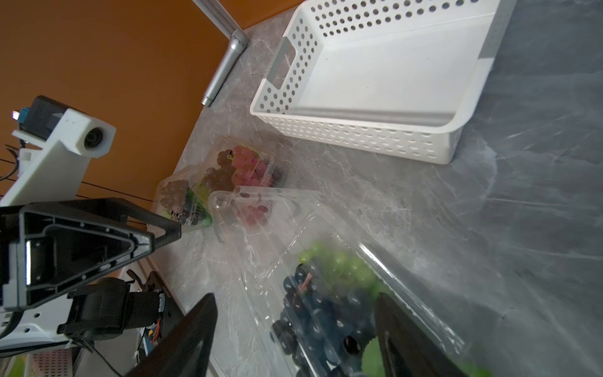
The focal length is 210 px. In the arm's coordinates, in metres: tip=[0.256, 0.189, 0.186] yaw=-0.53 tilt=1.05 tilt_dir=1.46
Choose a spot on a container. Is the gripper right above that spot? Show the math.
Container: at (237, 164)
Going straight down, the gripper lands at: (392, 299)
Error right in the picture: about -0.194 m
Error up in the picture: about 0.185 m
Picture right, in the arm's axes = (cos(yaw), sin(yaw)) = (cos(-0.53), sin(-0.53)) = (0.863, -0.506)
Picture up, in the arm's axes = (-sin(yaw), cos(yaw)) = (0.506, 0.863)
Move = error right * picture right + error up * picture up = -0.194 * (0.863, -0.506) + 0.185 * (0.506, 0.863) = (-0.074, 0.258) m
New position = tip + move = (0.256, 0.189) + (-0.074, 0.258) = (0.182, 0.447) m
Distance to move = sqrt((-0.074)^2 + 0.258^2) = 0.268 m
Lined up (within 0.02 m)? 0.268 >= 0.02, so no
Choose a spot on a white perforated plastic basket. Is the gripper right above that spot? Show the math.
White perforated plastic basket: at (384, 79)
Going straight down, the gripper lands at: (392, 299)
Error right in the picture: about 0.039 m (as if seen from straight overhead; perspective puts the point's pixel left of the landing spot)
Error up in the picture: about 0.277 m
Picture right, in the arm's axes = (cos(yaw), sin(yaw)) = (cos(-0.53), sin(-0.53)) = (0.863, -0.506)
Picture up, in the arm's axes = (-sin(yaw), cos(yaw)) = (0.506, 0.863)
Move = error right * picture right + error up * picture up = 0.039 * (0.863, -0.506) + 0.277 * (0.506, 0.863) = (0.174, 0.219) m
New position = tip + move = (0.256, 0.189) + (0.174, 0.219) = (0.430, 0.408) m
Distance to move = sqrt(0.174^2 + 0.219^2) = 0.280 m
Lined up (within 0.02 m)? 0.280 >= 0.02, so no
